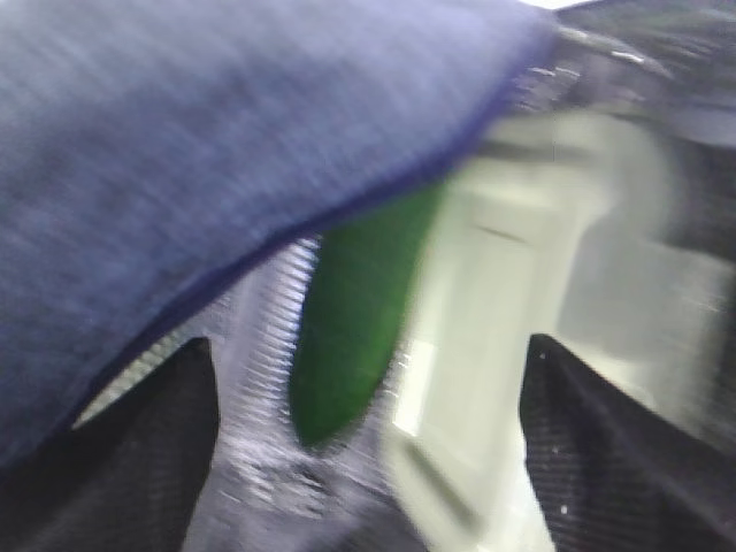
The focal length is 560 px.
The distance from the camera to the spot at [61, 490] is 0.067 metres.
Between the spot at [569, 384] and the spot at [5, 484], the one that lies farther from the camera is the spot at [569, 384].
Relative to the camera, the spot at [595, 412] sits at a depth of 0.088 metres.
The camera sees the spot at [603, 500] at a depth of 0.085 metres.
